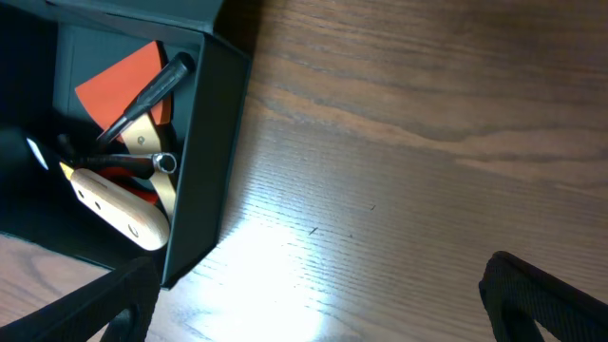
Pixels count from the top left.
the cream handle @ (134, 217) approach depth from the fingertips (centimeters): 11
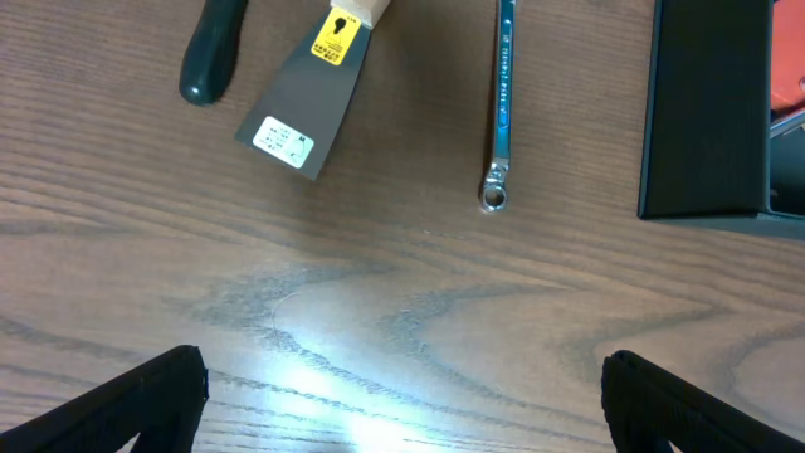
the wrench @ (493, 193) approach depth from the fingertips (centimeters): 16
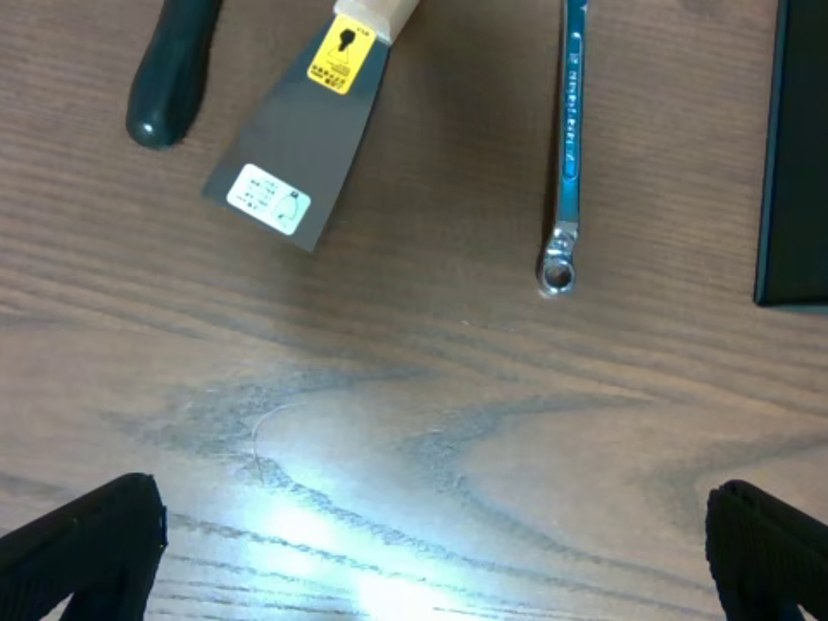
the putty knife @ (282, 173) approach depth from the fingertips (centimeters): 16
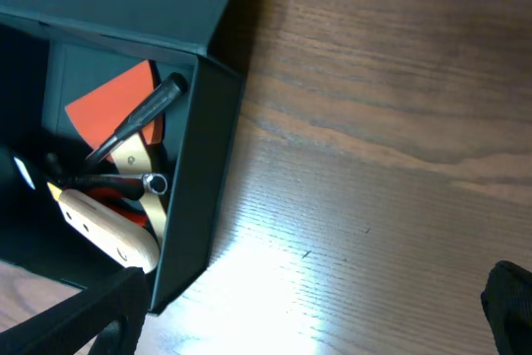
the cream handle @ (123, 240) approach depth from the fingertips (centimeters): 11
